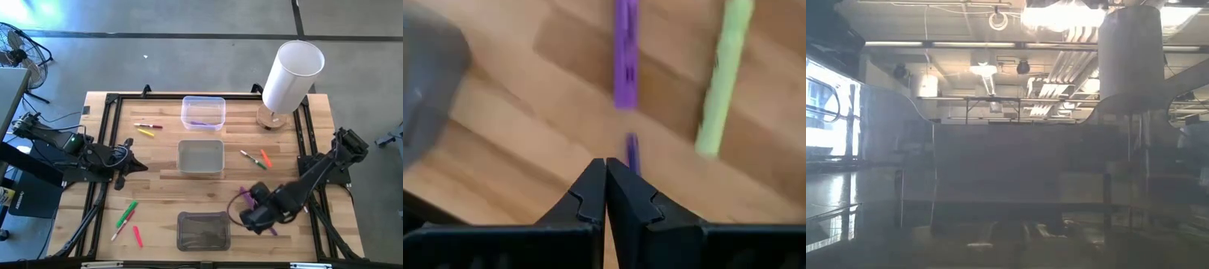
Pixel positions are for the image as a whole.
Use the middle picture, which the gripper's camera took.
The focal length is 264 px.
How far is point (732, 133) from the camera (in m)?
0.228
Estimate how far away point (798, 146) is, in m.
0.228
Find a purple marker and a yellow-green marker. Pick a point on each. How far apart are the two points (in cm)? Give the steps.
Purple marker: pixel (626, 42), depth ~ 19.7 cm
Yellow-green marker: pixel (723, 69), depth ~ 20.0 cm
Offset in the image plane ~ 7.7 cm
Depth offset = 20.0 - 19.7 = 0.3 cm
Straight-line distance = sqrt(offset in the image plane**2 + depth offset**2) = sqrt(7.7**2 + 0.3**2) = 7.7 cm
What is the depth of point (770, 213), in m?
0.249
